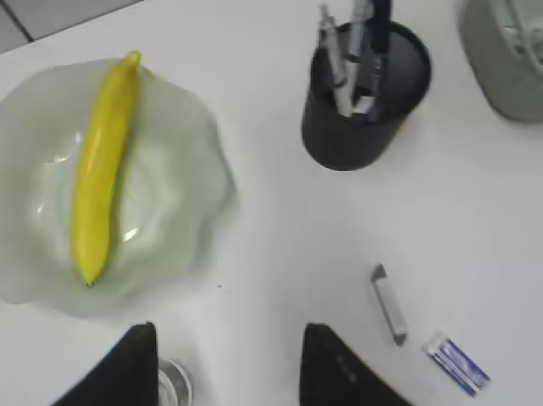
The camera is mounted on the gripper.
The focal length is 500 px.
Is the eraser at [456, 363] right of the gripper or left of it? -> Right!
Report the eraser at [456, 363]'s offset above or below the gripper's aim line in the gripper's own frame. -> Down: 6.5 in
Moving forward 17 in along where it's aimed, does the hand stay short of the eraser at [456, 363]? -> no
